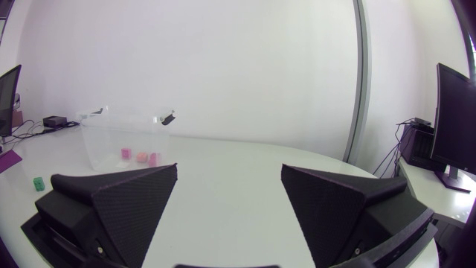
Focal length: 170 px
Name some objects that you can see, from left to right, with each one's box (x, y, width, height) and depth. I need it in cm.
1. clear plastic bin: [77, 106, 96, 67]; 35.4 cm
2. pink block: [121, 148, 11, 12]; 36.8 cm
3. pink block: [136, 152, 12, 10]; 37.8 cm

